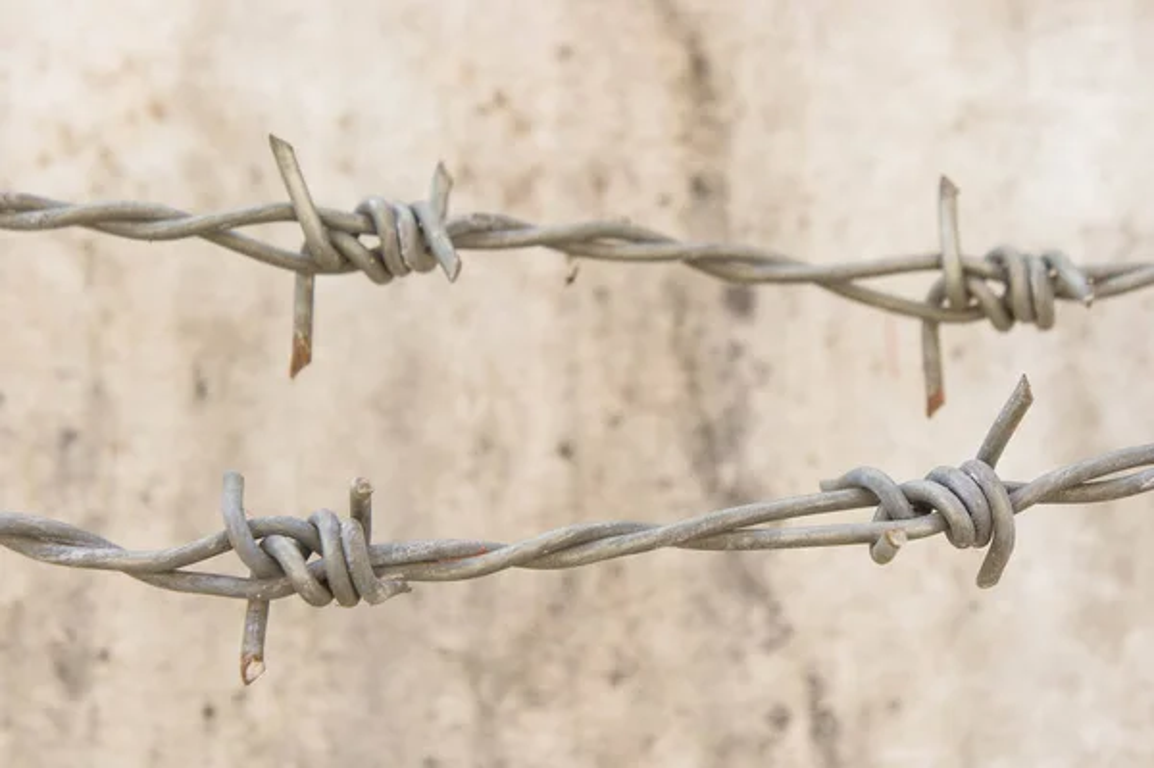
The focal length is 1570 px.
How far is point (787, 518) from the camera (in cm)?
16.5
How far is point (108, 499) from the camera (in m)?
0.24
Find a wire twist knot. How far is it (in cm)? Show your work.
Position in the image: (347, 249)
Endpoints: (297, 274), (447, 214)
Span in the image = √((447 − 297)² + (274 − 214)²) = 162 px
Physical span ≈ 1.9 cm
Distance = focal length × physical span / span in the image = 1570 × 1.9 / 162 = 18.4 cm
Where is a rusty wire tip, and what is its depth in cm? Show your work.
Position in the image: (302, 324)
Endpoints: (295, 378), (306, 276)
Span in the image = √((306 − 295)² + (378 − 276)²) = 103 px
Physical span ≈ 1.2 cm
Distance = focal length × physical span / span in the image = 1570 × 1.2 / 103 = 18.3 cm
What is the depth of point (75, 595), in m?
0.24
